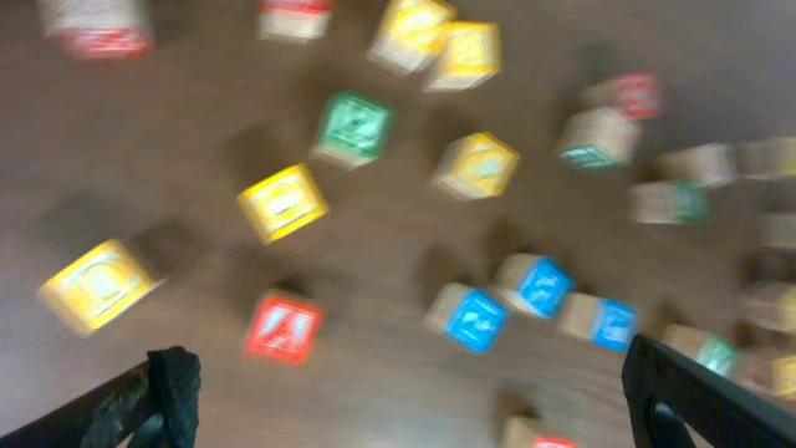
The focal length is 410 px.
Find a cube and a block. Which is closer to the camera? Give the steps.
Cube: at (90, 293), depth ≈ 18.7 cm
Block: at (282, 204), depth ≈ 21.3 cm
Depths: 18.7 < 21.3
Answer: cube
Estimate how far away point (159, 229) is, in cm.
22.3
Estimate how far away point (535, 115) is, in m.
0.295
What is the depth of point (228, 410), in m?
0.234
